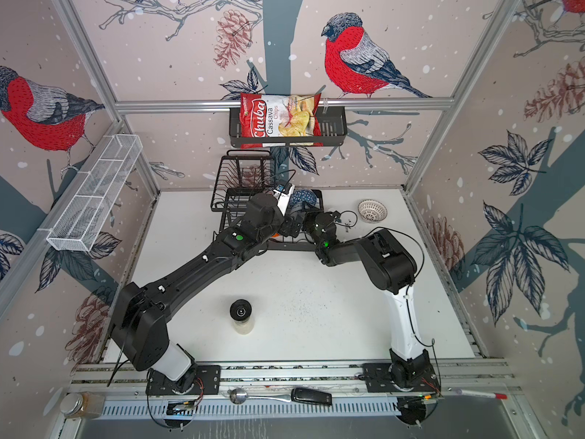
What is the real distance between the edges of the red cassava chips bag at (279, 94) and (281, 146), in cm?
16.8
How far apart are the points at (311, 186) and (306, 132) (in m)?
0.41
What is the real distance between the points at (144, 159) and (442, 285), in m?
1.27
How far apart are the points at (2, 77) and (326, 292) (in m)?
1.03
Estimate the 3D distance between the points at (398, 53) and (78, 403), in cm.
132.5
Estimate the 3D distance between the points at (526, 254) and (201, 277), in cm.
83.1
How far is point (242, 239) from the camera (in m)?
0.58
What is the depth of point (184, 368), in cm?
62.1
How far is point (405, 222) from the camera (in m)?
1.12
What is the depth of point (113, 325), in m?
0.46
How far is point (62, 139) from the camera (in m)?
0.75
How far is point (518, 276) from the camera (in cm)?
72.7
